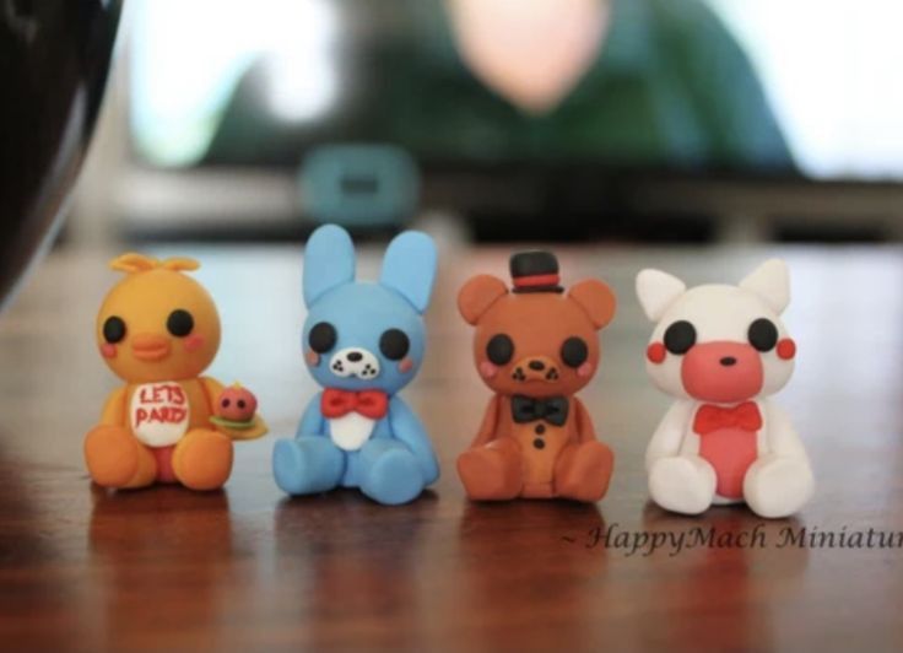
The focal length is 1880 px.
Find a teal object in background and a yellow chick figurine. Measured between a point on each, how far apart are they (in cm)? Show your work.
Teal object in background: pixel (360, 185), depth ≈ 124.5 cm
Yellow chick figurine: pixel (161, 382), depth ≈ 28.1 cm
Difference in the image plane ≈ 10.3 cm
Depth difference = 124.5 - 28.1 = 96.4 cm
Total distance = sqrt(difference in the image plane^2 + depth difference^2) = sqrt(10.3^2 + 96.4^2) = 96.9 cm
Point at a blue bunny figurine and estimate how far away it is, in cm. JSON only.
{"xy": [361, 372], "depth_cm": 27.7}
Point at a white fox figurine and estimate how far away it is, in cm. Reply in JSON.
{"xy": [723, 394], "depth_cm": 27.0}
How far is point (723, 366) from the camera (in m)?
0.27
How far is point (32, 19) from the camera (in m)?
0.26
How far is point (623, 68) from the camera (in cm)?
128.8
